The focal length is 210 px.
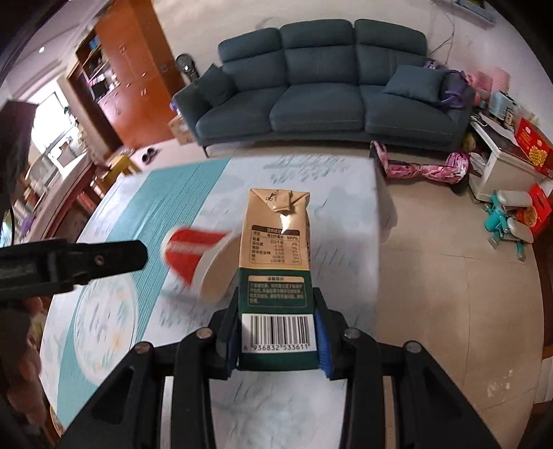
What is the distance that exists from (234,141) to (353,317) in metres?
1.473

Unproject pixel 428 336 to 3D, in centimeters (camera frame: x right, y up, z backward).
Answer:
(60.5, -39.6, -62.3)

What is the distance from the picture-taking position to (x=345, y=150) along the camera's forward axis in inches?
49.80

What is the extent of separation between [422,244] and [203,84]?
1765 mm

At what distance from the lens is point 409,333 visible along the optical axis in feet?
2.148

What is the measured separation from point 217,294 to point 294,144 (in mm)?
1439

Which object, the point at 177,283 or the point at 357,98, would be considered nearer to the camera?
the point at 177,283

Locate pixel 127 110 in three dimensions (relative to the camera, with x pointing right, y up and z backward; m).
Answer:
(-1.925, 1.641, -1.827)

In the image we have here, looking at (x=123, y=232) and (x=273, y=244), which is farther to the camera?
(x=123, y=232)

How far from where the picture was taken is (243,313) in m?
0.094

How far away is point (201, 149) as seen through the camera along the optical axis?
1776 millimetres

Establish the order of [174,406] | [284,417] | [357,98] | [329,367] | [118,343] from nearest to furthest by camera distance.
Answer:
[174,406]
[329,367]
[284,417]
[118,343]
[357,98]

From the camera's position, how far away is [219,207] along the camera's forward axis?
0.291 meters

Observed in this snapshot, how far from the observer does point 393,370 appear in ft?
0.202

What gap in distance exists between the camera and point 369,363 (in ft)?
0.193

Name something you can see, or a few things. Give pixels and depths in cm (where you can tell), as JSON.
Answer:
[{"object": "cup", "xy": [194, 249], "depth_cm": 19.3}, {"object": "wooden cabinet", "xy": [131, 69]}]

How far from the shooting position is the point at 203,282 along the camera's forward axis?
176mm

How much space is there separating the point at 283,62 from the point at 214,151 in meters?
0.960
